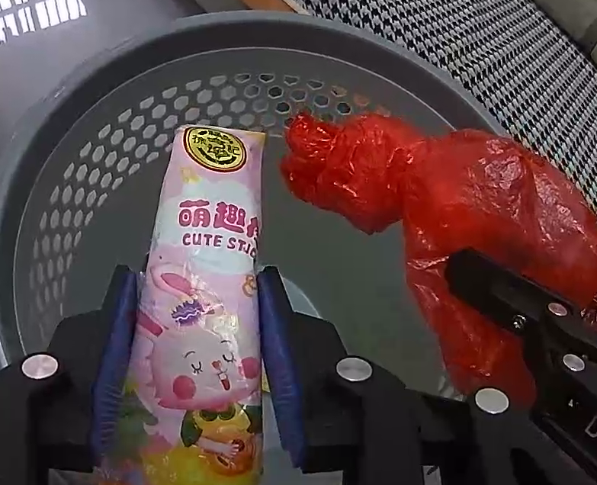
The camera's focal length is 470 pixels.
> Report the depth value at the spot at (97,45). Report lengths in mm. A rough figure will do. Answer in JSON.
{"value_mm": 1098}
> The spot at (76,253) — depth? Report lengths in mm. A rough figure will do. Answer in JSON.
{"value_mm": 234}
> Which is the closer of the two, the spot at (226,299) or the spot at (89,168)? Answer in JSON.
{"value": "spot at (226,299)"}
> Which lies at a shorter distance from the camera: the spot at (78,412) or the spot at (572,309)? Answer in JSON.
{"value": "spot at (78,412)"}
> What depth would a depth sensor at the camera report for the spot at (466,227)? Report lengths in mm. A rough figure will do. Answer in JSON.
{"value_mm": 159}
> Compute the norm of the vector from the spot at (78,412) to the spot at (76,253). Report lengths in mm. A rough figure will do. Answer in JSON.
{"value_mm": 186}
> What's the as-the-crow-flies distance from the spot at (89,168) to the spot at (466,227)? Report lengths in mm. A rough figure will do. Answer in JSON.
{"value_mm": 179}
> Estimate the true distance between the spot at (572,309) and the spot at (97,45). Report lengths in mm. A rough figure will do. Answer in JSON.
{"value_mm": 1280}
